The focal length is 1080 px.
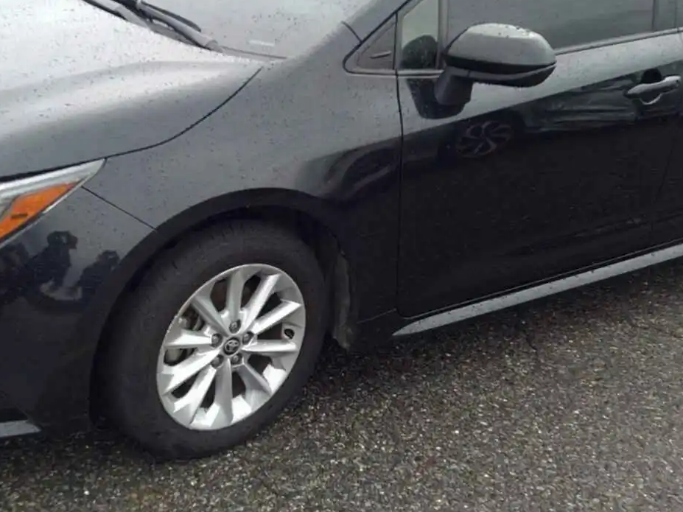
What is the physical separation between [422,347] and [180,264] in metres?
1.28

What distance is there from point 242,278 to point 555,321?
1591 mm

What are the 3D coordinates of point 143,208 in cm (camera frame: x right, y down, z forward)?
(-48, -11, 258)

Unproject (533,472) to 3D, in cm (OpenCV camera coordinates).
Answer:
(54, 61, 311)

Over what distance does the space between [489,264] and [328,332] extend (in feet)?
1.82

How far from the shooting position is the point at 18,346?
2528 mm

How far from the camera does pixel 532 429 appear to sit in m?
3.32

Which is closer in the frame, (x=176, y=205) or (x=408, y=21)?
(x=176, y=205)

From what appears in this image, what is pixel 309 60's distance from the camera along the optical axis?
9.64ft

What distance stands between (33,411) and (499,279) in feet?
5.11

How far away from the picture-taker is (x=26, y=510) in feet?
8.91

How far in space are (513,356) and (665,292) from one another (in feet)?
3.17

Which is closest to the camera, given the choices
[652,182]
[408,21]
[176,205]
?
[176,205]

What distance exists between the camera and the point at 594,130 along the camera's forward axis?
11.4 ft

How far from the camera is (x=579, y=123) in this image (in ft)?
11.3

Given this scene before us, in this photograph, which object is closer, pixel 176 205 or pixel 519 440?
pixel 176 205

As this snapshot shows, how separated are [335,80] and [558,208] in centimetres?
97

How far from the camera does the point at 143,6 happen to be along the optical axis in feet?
10.9

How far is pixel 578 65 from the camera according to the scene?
343 centimetres

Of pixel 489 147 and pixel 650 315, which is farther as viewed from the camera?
pixel 650 315

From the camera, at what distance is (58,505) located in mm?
2747

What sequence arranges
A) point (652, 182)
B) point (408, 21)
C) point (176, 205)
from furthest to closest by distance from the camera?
1. point (652, 182)
2. point (408, 21)
3. point (176, 205)

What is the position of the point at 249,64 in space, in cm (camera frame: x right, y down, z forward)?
(-25, -52, 292)
